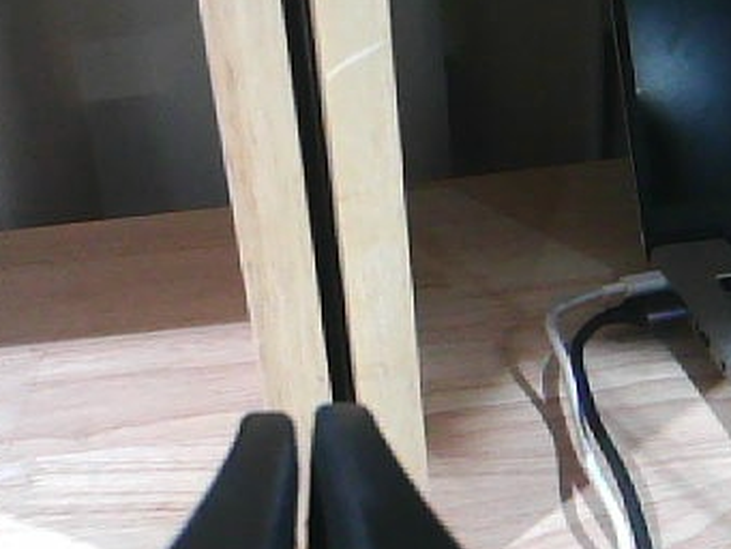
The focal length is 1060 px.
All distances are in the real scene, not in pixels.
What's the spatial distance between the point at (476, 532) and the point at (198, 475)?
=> About 4.0 inches.
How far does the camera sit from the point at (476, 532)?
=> About 13.8 inches.
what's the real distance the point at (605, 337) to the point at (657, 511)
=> About 3.9 inches.
